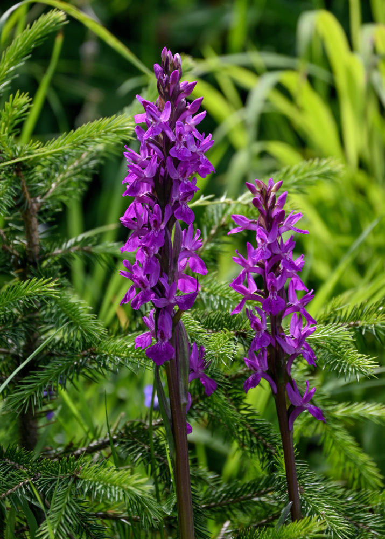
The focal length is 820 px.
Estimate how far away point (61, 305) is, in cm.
41.3
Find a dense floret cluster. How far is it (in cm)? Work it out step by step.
Location: (163, 212)
Opposite edges: (161, 363), (169, 50)
Span in the image = sqrt((169 - 161)**2 + (363 - 50)**2) = 313 px
Physical span ~ 13.5 cm
Distance from the camera = focal length * physical span / span in the image = 820 * 13.5 / 313 = 35.4 cm
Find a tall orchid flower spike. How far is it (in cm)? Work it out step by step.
Location: (274, 310)
Opposite edges: (260, 181), (298, 518)
Span in the image = sqrt((298 - 260)**2 + (518 - 181)**2) = 339 px
Physical span ~ 15.0 cm
Distance from the camera = focal length * physical span / span in the image = 820 * 15.0 / 339 = 36.3 cm
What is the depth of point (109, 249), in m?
0.469
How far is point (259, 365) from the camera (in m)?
0.361
